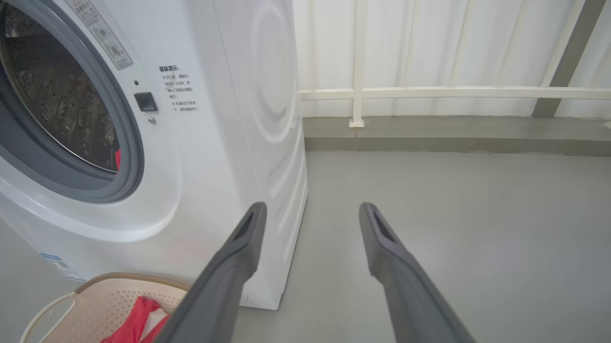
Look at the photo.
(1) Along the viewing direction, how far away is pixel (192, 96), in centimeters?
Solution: around 25.3 centimeters
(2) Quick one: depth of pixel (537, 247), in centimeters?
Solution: around 63.1 centimeters
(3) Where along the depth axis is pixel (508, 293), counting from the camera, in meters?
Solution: around 0.539 meters
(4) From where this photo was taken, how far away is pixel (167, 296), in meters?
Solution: around 0.495 meters
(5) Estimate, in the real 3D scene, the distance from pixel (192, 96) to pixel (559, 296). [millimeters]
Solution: around 845 millimeters
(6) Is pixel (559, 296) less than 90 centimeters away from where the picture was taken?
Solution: yes
